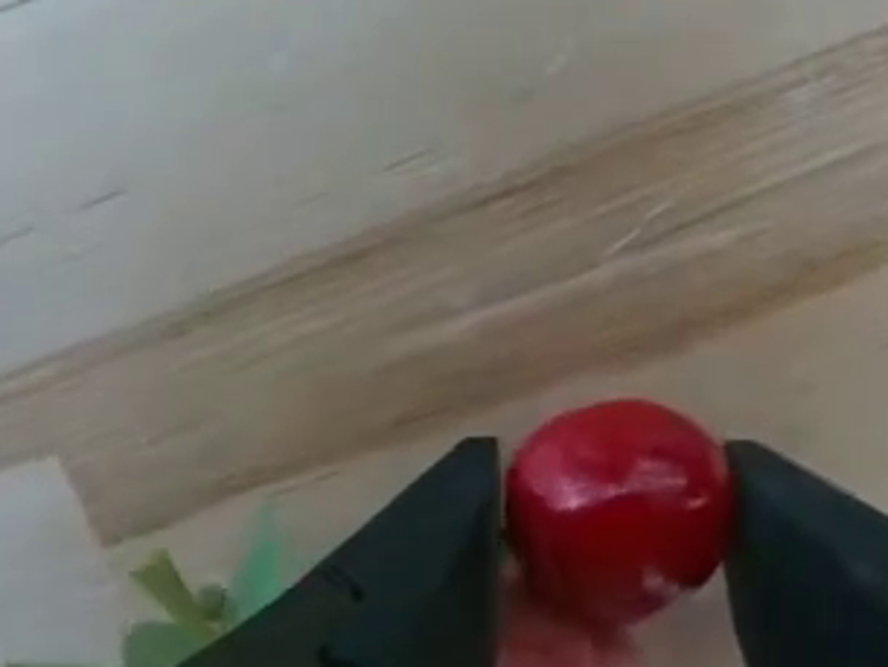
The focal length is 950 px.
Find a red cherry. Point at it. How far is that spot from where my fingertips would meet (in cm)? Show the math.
Where the fingertips would meet: pixel (635, 482), depth ≈ 10.9 cm
Red cherry: pixel (621, 467), depth ≈ 9.5 cm
Ahead = object depth - fingertip depth = 9.5 - 10.9 = -1.4 cm
Right of the fingertips ≈ -0.3 cm
Down from the fingertips ≈ -0.4 cm
Distance = √(ahead² + right² + down²) = √((-1.4)² + (-0.3)² + (-0.4)²) = 1.5 cm
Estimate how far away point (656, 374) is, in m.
0.11
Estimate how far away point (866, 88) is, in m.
0.10
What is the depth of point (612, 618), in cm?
10.1
